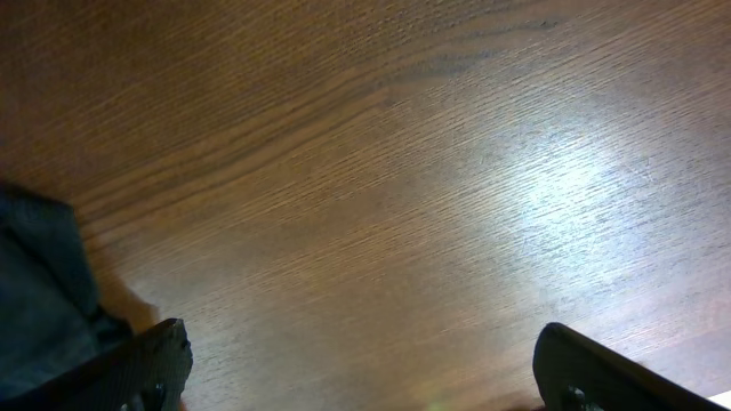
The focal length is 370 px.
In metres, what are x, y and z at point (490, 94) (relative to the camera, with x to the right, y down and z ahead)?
(0.074, -0.063, 0.213)

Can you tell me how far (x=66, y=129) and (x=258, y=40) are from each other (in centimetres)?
12.2

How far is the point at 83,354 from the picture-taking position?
274 millimetres

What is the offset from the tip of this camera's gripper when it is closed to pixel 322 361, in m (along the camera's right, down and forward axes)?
(-0.031, 0.091, 0.200)

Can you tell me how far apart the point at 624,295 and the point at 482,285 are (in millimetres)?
115

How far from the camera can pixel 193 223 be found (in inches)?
9.33

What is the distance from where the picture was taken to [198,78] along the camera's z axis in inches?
7.89

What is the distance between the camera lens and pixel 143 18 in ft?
0.613

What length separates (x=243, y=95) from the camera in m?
0.206

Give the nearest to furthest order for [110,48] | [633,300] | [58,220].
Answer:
[110,48], [58,220], [633,300]

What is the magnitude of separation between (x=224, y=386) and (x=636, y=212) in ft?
1.107

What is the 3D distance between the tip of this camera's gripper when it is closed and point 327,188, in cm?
14.6

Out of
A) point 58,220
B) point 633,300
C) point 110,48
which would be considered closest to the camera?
point 110,48

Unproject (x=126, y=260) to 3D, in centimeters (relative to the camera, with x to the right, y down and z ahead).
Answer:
(-15.8, 3.8, 24.6)

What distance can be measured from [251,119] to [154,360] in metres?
0.157

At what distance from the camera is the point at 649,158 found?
0.773 feet

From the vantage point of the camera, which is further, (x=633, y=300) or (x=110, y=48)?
(x=633, y=300)

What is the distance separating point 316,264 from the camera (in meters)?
0.256

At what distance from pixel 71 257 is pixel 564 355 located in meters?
0.285

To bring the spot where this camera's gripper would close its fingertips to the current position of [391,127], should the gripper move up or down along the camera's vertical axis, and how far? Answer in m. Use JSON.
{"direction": "up", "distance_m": 0.080}

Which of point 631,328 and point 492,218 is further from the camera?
point 631,328

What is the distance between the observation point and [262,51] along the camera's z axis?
19.7 cm

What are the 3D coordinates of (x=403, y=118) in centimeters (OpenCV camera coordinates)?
(2.4, -5.0, 21.6)

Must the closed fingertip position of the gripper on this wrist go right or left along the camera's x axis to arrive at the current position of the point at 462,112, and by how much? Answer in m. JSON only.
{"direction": "right", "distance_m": 0.059}

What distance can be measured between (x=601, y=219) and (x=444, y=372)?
171mm

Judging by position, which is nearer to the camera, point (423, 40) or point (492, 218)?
point (423, 40)

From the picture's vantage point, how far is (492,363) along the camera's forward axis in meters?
0.308
